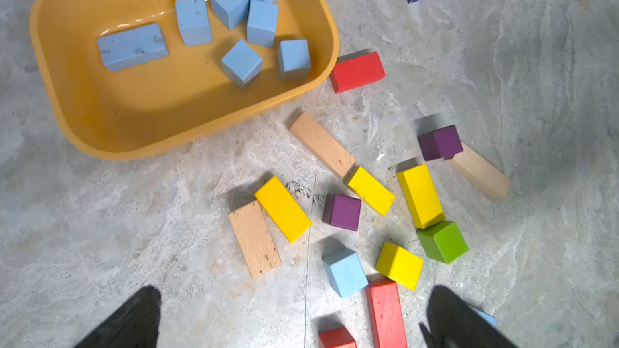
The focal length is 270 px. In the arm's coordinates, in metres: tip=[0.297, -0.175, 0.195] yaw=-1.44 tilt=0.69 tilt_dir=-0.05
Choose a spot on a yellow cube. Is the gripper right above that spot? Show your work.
Yellow cube: pixel (398, 265)
Going straight down, the gripper lands at: (269, 237)
Gap right in the picture ≈ 0.126 m
Gap up in the picture ≈ -0.029 m
Picture right, in the arm's axes = (cos(yaw), sin(yaw)) = (cos(-1.44), sin(-1.44)) = (0.130, -0.991)
Picture up, in the arm's axes = (-sin(yaw), cos(yaw)) = (0.991, 0.130)
Move = gap right × picture right + gap up × picture up = 0.126 × (0.130, -0.991) + (-0.029) × (0.991, 0.130) = (-0.012, -0.129) m
New position = tip + move = (0.297, -0.175) + (-0.012, -0.129) = (0.285, -0.304) m
Length of the move = √((-0.012)² + (-0.129)²) = 0.130 m
Lined up (within 0.02 m)? 0.130 ≥ 0.02, so no
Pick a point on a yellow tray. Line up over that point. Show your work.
Yellow tray: pixel (128, 113)
Going straight down, the gripper lands at: (269, 237)
Gap right in the picture ≈ -0.144 m
Gap up in the picture ≈ 0.114 m
Picture right, in the arm's axes = (cos(yaw), sin(yaw)) = (cos(-1.44), sin(-1.44)) = (0.130, -0.991)
Picture up, in the arm's axes = (-sin(yaw), cos(yaw)) = (0.991, 0.130)
Move = gap right × picture right + gap up × picture up = -0.144 × (0.130, -0.991) + 0.114 × (0.991, 0.130) = (0.094, 0.158) m
New position = tip + move = (0.297, -0.175) + (0.094, 0.158) = (0.391, -0.017) m
Length of the move = √(0.094² + 0.158²) = 0.184 m
Lined up before moving (within 0.02 m)? 0.184 ≥ 0.02, so no
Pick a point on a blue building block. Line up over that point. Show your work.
Blue building block: pixel (133, 46)
Going straight down, the gripper lands at: (269, 237)
Gap right in the picture ≈ -0.138 m
Gap up in the picture ≈ 0.175 m
Picture right, in the arm's axes = (cos(yaw), sin(yaw)) = (cos(-1.44), sin(-1.44)) = (0.130, -0.991)
Picture up, in the arm's axes = (-sin(yaw), cos(yaw)) = (0.991, 0.130)
Move = gap right × picture right + gap up × picture up = -0.138 × (0.130, -0.991) + 0.175 × (0.991, 0.130) = (0.155, 0.160) m
New position = tip + move = (0.297, -0.175) + (0.155, 0.160) = (0.452, -0.015) m
Length of the move = √(0.155² + 0.160²) = 0.223 m
Lined up before moving (within 0.02 m)? 0.223 ≥ 0.02, so no
